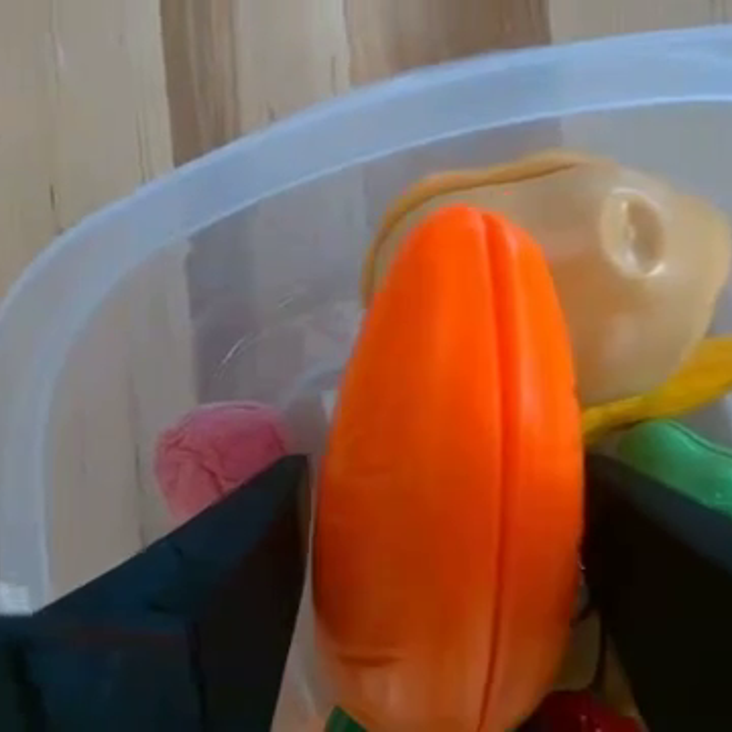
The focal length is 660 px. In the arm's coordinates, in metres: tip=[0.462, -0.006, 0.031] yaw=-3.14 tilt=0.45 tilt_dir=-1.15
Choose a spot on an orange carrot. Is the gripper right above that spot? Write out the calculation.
Orange carrot: at (448, 507)
Spot straight below the gripper: (446, 479)
Offset right in the image: about 0.003 m
Offset up in the image: about 0.000 m
Image right, in the arm's axes = (cos(yaw), sin(yaw)) = (cos(-3.14), sin(-3.14)) = (-1.000, -0.002)
Image up, in the arm's axes = (-sin(yaw), cos(yaw)) = (0.002, -1.000)
Move = offset right * image right + offset up * image up = 0.003 * (-1.000, -0.002) + 0.000 * (0.002, -1.000) = (-0.003, 0.000) m
Goal = tip + move = (0.462, -0.006) + (-0.003, 0.000) = (0.459, -0.006) m
Distance to move = sqrt((-0.003)^2 + 0.000^2) = 0.003 m
Lined up (within 0.02 m)? 0.003 < 0.02, so yes
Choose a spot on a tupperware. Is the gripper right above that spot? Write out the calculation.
Tupperware: at (181, 308)
Spot straight below the gripper: (446, 479)
Offset right in the image: about -0.070 m
Offset up in the image: about 0.036 m
Image right, in the arm's axes = (cos(yaw), sin(yaw)) = (cos(-3.14), sin(-3.14)) = (-1.000, -0.002)
Image up, in the arm's axes = (-sin(yaw), cos(yaw)) = (0.002, -1.000)
Move = offset right * image right + offset up * image up = -0.070 * (-1.000, -0.002) + 0.036 * (0.002, -1.000) = (0.070, -0.036) m
Goal = tip + move = (0.462, -0.006) + (0.070, -0.036) = (0.532, -0.042) m
Distance to move = sqrt(0.070^2 + (-0.036)^2) = 0.079 m
Lined up (within 0.02 m)? 0.079 >= 0.02, so no
